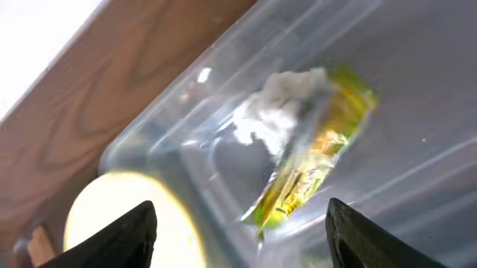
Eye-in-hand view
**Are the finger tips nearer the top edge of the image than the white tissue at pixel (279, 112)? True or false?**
false

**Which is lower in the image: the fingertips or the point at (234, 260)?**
the point at (234, 260)

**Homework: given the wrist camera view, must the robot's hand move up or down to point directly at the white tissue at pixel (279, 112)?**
up

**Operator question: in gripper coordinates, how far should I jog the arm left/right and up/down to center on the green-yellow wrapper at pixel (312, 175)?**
right 0.055 metres, down 0.029 metres

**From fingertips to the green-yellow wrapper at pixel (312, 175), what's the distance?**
approximately 0.097 metres

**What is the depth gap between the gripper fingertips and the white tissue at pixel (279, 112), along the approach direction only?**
approximately 0.090 metres

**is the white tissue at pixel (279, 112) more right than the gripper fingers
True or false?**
true

